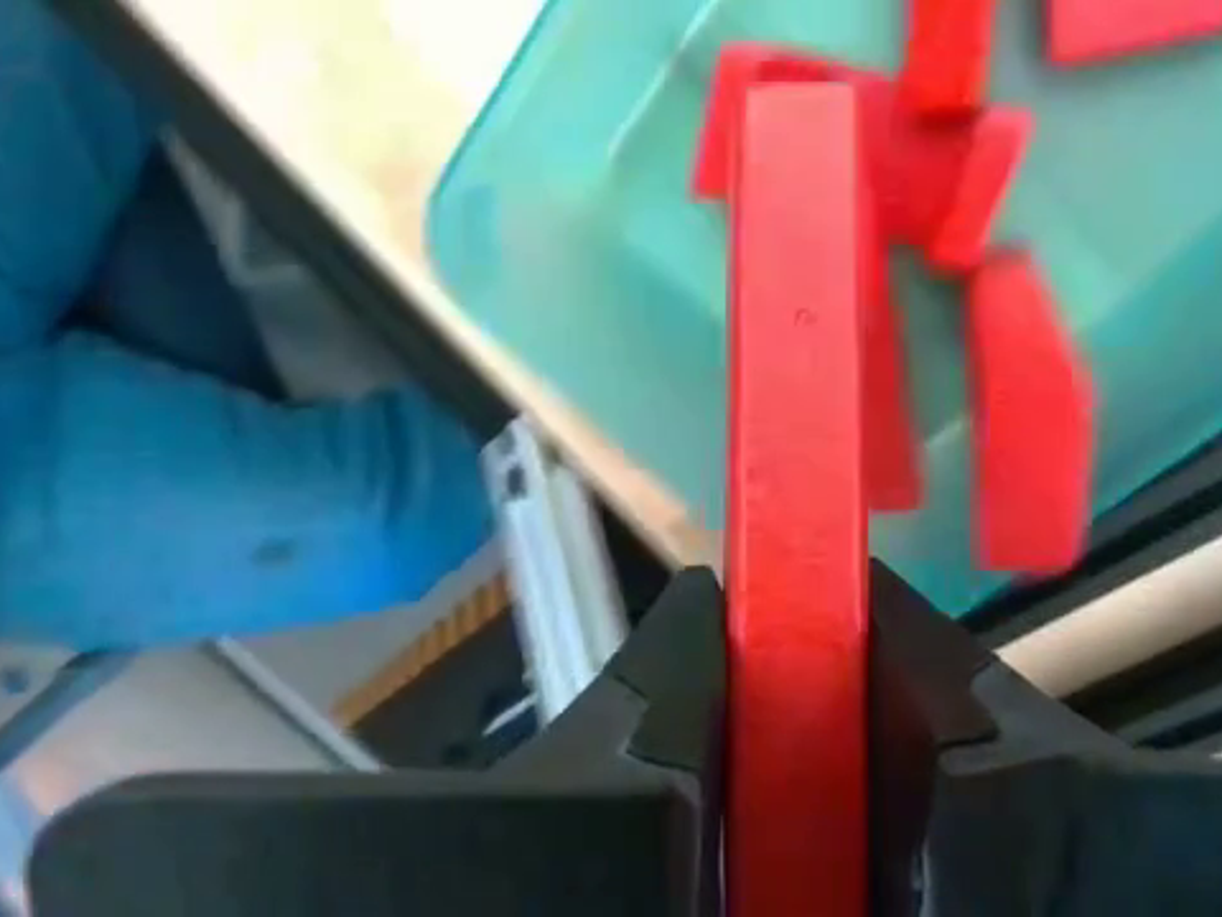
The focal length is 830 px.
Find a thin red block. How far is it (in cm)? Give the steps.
Position in the image: (803, 233)
Edge pixels: (730, 499), (865, 502)
Size in pixels = √((865 - 730)² + (502 - 499)²) = 135 px
True size ≈ 1.4 cm
Depth = focal length · true size / size in pixels = 830 · 1.4 / 135 = 8.6 cm
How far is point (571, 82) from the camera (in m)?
0.196
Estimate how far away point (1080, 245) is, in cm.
18.2
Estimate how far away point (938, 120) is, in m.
0.156
